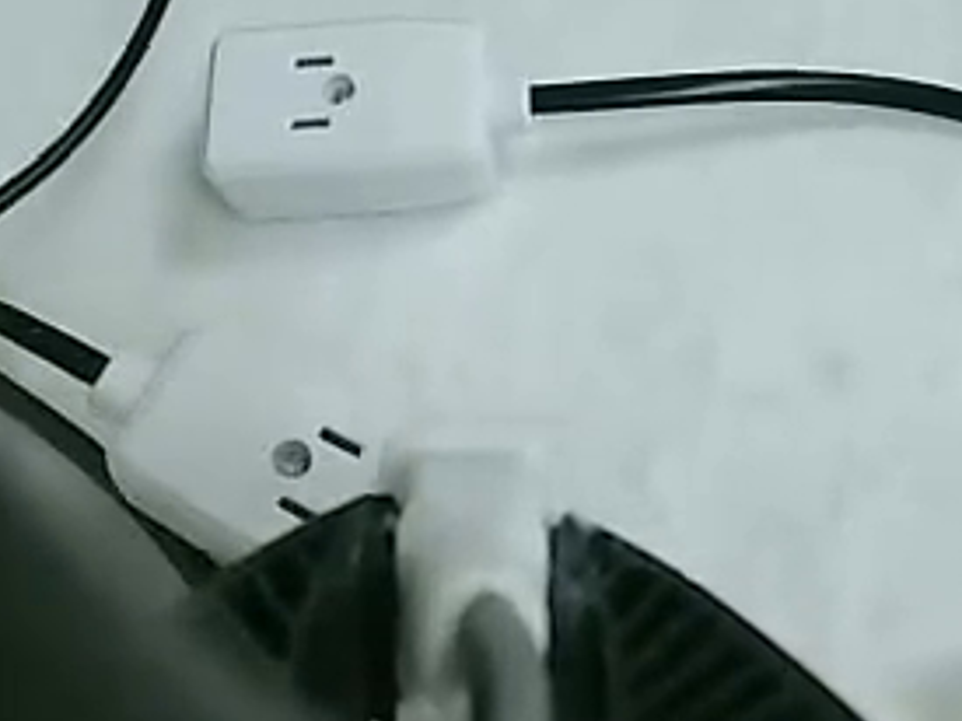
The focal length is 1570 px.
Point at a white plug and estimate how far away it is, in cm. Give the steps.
Location: (334, 117)
Endpoints: (208, 127), (523, 107)
Apparent size = sqrt((523 - 208)^2 + (127 - 107)^2) = 316 px
Real size ≈ 5.5 cm
Distance = focal length * real size / apparent size = 1570 * 5.5 / 316 = 27.3 cm
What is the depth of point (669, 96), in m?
0.281
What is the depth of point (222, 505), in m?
0.250
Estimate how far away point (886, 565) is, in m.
0.235
